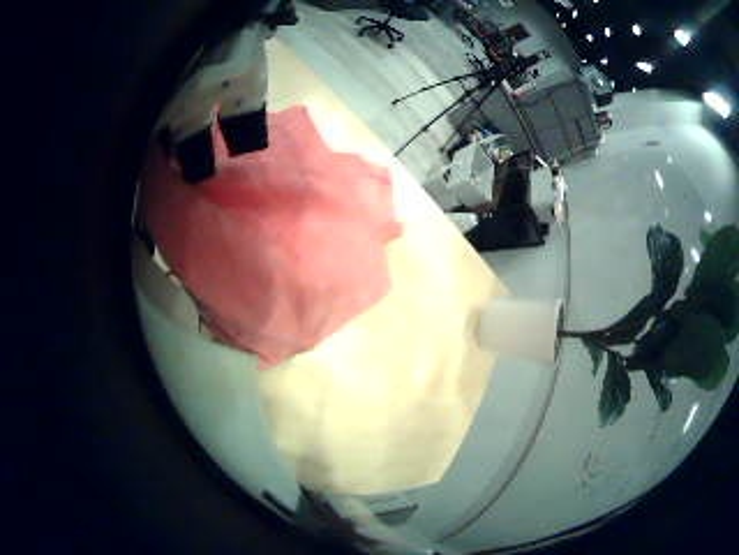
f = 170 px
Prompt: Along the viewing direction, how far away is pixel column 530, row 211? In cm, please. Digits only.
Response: 101.9

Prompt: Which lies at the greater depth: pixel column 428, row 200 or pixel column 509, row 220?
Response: pixel column 509, row 220

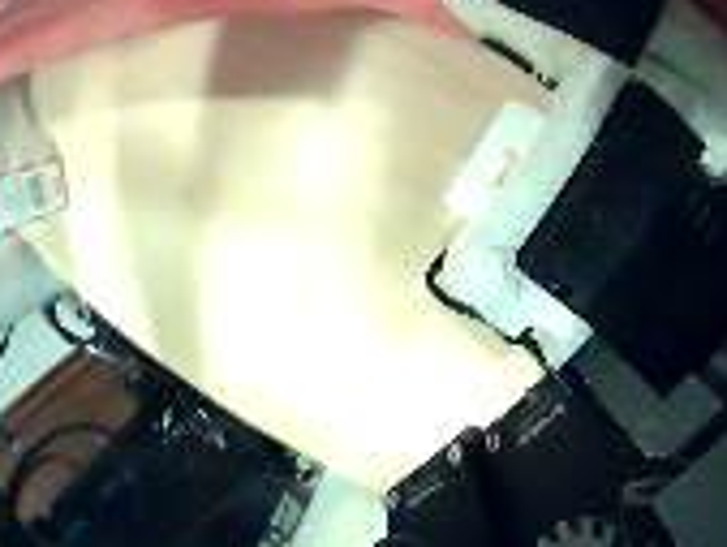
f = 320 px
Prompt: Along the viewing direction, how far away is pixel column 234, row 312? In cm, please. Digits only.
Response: 16.3

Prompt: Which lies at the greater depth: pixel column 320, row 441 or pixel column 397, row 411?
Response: pixel column 320, row 441

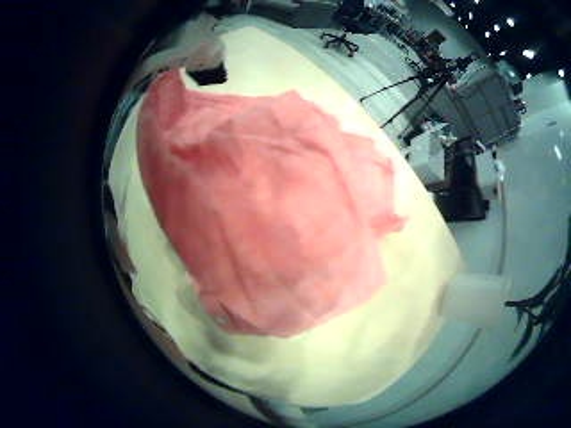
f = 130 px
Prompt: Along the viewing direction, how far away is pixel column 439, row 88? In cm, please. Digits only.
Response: 75.0

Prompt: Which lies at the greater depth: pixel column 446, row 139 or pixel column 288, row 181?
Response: pixel column 446, row 139

